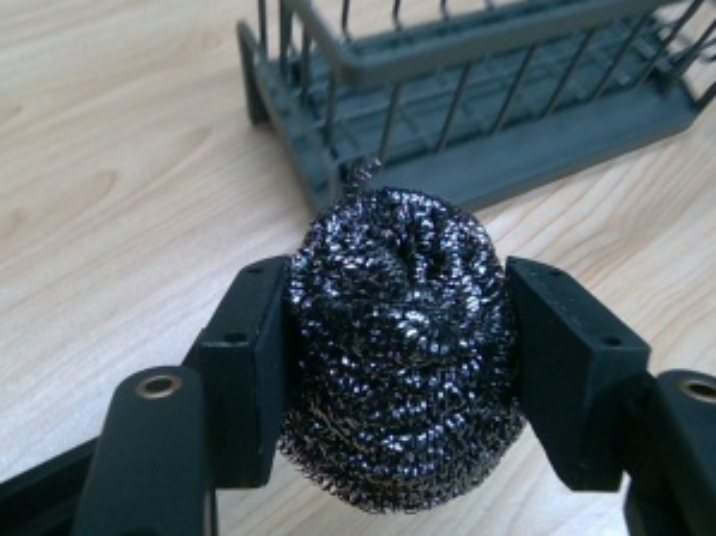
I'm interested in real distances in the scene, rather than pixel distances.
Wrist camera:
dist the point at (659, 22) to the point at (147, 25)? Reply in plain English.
Just about 281 millimeters.

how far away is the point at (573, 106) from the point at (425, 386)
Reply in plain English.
Looks like 227 millimeters.

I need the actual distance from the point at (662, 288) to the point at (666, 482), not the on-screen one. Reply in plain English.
I'd say 206 millimeters.

